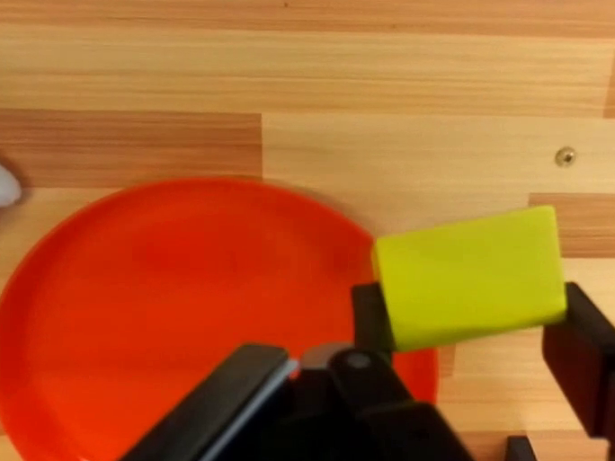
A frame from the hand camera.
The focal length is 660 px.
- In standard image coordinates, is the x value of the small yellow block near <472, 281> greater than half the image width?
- Yes.
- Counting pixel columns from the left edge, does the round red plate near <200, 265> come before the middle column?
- Yes.
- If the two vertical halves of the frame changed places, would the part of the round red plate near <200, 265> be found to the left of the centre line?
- No.
